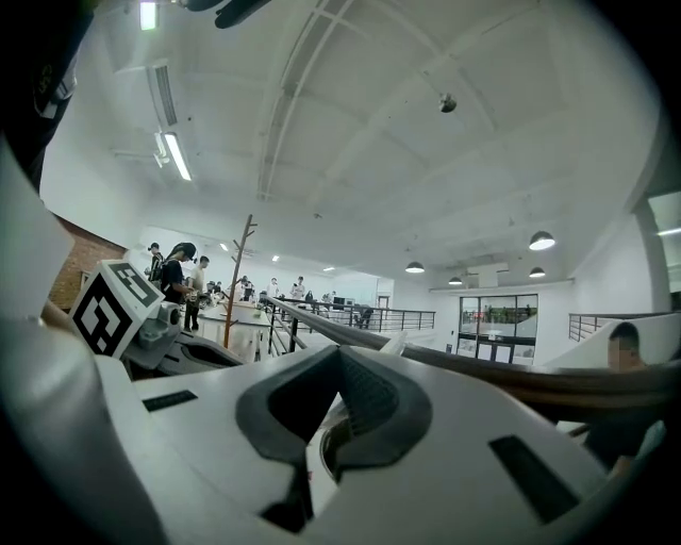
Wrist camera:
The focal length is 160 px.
Input: Has pixel [321, 171] got more than 2 meters of space between it and the camera? True or false?
Output: True
Input: which one closer to camera, pixel [431, 276] or pixel [424, 202]?
Output: Pixel [424, 202]
Input: What's the range from the camera to pixel [358, 339]?
Output: ~0.52 meters
Input: How far off is pixel [438, 244] from whoever took this picture?
Output: ~4.65 meters
Input: In this photo, does pixel [432, 178] lie less than 1.8 meters from the point the shot was taken from? True or false?
Output: False
Input: What distance is pixel [214, 214] from the camera at?
Output: ~3.60 meters
Input: Give me the direct distance from pixel [432, 178] to pixel [321, 171].
Output: ~2.24 meters
